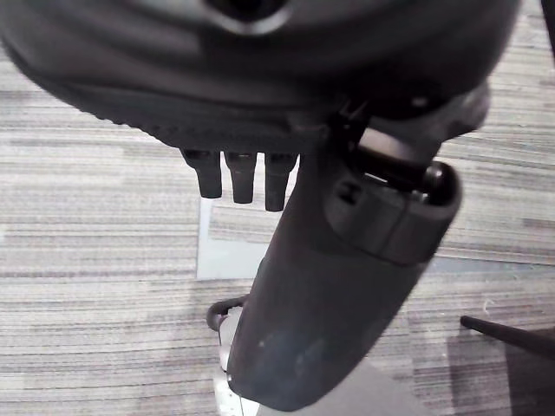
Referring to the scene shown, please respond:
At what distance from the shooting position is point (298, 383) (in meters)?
0.115

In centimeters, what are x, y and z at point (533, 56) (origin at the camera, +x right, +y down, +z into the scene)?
(84.2, -52.7, 83.1)

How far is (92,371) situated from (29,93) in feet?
2.086

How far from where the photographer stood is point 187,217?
0.591 meters

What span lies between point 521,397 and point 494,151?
0.651 m

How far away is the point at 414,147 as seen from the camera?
5.6cm

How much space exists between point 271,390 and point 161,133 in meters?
0.121

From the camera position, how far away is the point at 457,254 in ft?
2.250

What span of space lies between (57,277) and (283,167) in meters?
0.639

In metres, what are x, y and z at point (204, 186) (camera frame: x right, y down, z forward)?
(-0.038, -0.016, 0.137)

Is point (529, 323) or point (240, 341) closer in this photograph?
point (240, 341)

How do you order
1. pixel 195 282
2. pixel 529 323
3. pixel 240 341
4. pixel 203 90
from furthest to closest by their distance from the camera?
pixel 529 323, pixel 195 282, pixel 240 341, pixel 203 90

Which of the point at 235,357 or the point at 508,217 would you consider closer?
the point at 235,357

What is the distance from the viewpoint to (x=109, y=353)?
528 mm

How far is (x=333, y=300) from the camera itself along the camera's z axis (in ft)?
0.260

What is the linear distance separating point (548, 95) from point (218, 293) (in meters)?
1.165

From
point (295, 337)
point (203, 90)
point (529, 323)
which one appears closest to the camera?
point (203, 90)

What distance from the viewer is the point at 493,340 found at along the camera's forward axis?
25.96 inches

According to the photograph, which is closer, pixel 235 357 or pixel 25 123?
pixel 235 357

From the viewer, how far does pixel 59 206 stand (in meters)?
0.563

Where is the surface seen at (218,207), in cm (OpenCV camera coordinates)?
(-13.7, -2.3, 60.5)

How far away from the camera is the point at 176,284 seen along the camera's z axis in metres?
0.564

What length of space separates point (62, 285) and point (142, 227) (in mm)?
191
